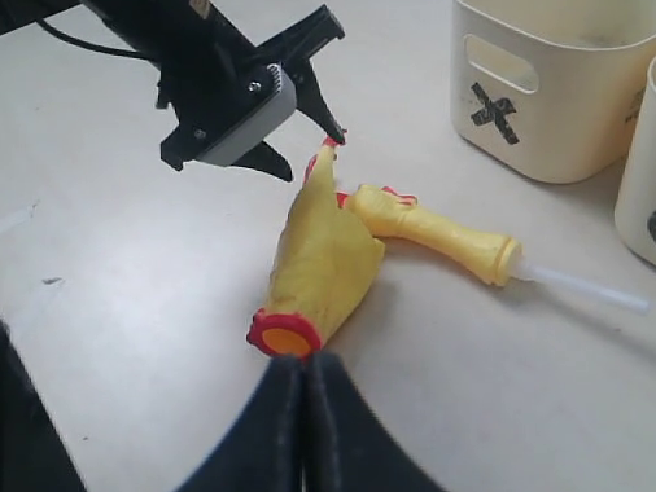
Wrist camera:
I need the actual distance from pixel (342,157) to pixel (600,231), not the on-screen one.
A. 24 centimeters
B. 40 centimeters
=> A
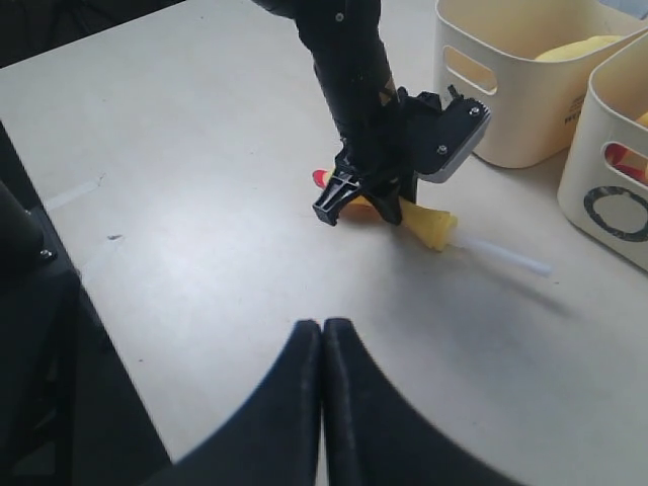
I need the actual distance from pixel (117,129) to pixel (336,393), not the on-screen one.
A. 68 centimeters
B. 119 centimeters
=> A
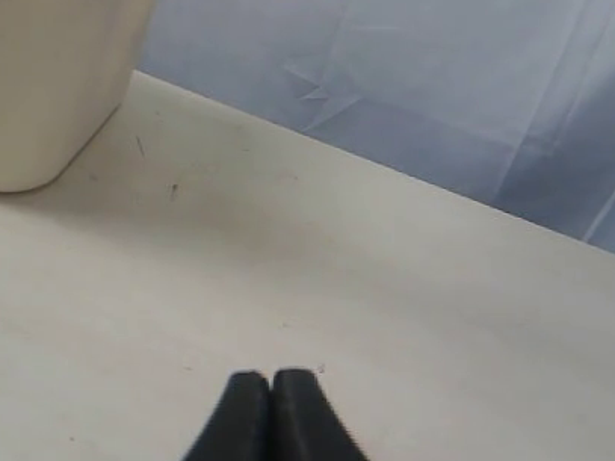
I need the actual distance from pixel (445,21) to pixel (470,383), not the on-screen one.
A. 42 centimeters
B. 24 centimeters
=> A
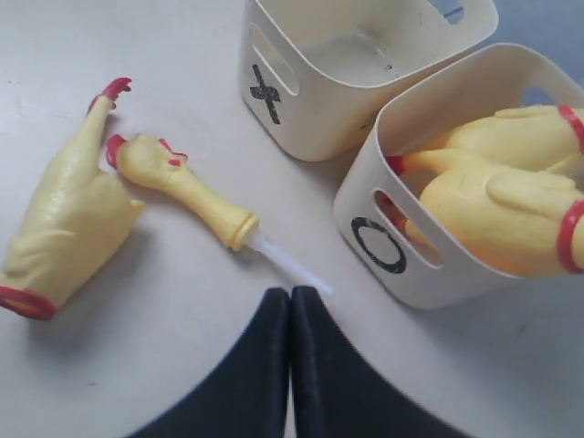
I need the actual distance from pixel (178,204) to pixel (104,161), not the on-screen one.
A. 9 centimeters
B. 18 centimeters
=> A
